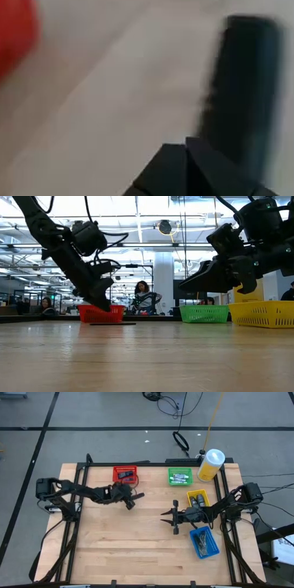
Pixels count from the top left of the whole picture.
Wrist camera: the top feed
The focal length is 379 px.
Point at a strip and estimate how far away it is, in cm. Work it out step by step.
Pixel: (244, 92)
Endpoints: (209, 90), (277, 102)
Size in pixels = √((277 - 209)² + (102 - 90)²) = 69 px
Physical size ≈ 2.6 cm
Depth = focal length · physical size / size in pixels = 379 · 2.6 / 69 = 14.3 cm
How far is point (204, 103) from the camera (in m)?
0.151
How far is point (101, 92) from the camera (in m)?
0.158
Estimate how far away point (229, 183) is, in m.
0.076
